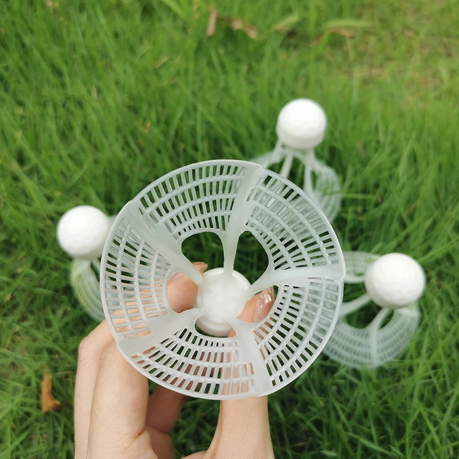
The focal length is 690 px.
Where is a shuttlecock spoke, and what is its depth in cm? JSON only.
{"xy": [240, 216], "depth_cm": 22.7}
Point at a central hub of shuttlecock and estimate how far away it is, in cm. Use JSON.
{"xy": [221, 300], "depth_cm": 23.8}
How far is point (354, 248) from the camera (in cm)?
28.5
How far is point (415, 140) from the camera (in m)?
0.29
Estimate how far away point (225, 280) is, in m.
0.24
